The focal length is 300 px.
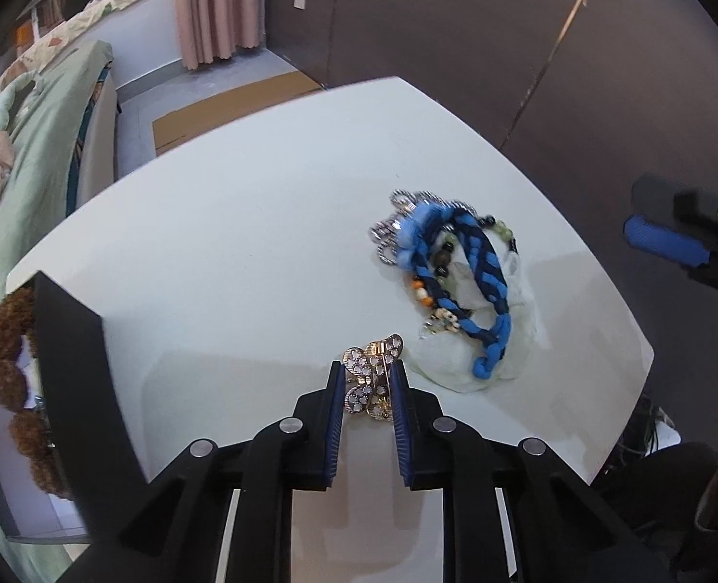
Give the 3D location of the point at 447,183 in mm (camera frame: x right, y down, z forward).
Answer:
(62, -77, 194)

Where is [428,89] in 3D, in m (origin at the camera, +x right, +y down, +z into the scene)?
(0.175, -0.521, 0.618)

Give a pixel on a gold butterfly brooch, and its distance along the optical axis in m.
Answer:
[372, 379], 0.128 m

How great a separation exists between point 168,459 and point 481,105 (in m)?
0.746

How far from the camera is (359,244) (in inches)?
6.52

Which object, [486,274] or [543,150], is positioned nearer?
[486,274]

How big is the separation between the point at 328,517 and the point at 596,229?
62.9 centimetres

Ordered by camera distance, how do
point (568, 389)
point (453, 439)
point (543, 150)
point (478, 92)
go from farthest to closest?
point (478, 92), point (543, 150), point (568, 389), point (453, 439)

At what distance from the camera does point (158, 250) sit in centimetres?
14.9

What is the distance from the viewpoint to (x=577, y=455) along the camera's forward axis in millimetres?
123

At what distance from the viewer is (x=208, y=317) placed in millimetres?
138

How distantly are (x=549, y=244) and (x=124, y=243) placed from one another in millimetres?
294

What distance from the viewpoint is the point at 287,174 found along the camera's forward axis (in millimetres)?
182

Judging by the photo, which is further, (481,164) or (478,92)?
(478,92)

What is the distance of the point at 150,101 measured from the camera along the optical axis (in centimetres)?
92.6

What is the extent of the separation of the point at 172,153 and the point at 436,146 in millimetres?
211

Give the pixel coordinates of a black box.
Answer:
(75, 353)

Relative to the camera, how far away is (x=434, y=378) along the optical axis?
137 mm

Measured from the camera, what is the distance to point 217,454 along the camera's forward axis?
6.2cm
